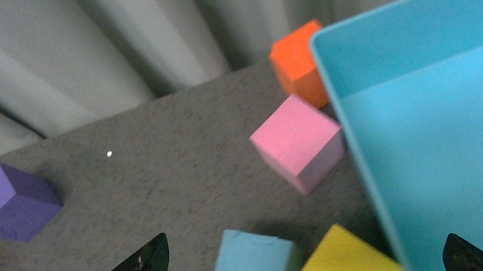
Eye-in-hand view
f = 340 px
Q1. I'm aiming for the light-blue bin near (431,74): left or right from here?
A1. Right.

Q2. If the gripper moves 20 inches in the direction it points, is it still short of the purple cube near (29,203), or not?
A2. No.

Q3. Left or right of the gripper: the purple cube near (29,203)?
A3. Left.

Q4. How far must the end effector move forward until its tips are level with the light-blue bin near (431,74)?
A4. 11.1 inches.

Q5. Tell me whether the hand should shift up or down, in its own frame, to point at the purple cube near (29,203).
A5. Down.

